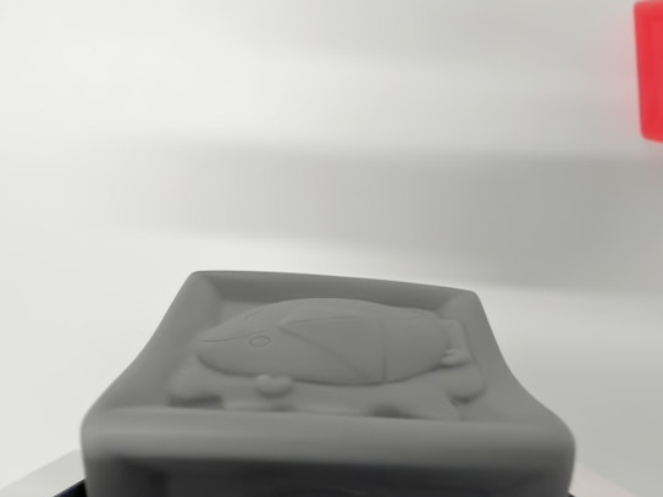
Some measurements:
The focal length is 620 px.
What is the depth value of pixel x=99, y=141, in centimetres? 26.5 centimetres.
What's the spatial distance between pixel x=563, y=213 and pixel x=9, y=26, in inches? 9.6 inches.
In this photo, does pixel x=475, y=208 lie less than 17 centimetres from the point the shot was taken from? No.
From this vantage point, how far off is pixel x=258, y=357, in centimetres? 8.3 centimetres.
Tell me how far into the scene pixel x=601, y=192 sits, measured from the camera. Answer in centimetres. 26.8 centimetres.
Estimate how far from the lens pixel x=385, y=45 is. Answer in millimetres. 253 millimetres.
